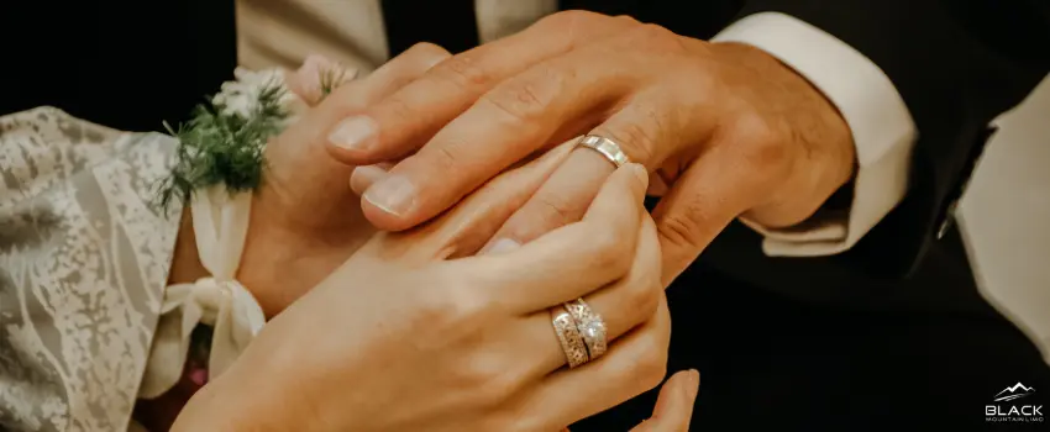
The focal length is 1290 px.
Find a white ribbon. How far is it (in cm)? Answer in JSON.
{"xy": [208, 294], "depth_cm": 46.0}
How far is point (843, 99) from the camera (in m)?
0.476
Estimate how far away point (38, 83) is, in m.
0.506
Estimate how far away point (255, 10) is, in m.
0.543
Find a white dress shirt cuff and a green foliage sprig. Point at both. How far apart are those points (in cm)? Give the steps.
White dress shirt cuff: pixel (862, 119), depth ≈ 47.7 cm
Green foliage sprig: pixel (224, 146), depth ≈ 45.0 cm
Gap in the image plane ≈ 23.0 cm
Depth gap = 47.7 − 45.0 = 2.7 cm
Distance = √(gap in the image plane² + depth gap²) = √(23.0² + 2.7²) = 23.2 cm
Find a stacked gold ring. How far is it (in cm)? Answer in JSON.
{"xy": [579, 332], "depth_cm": 38.5}
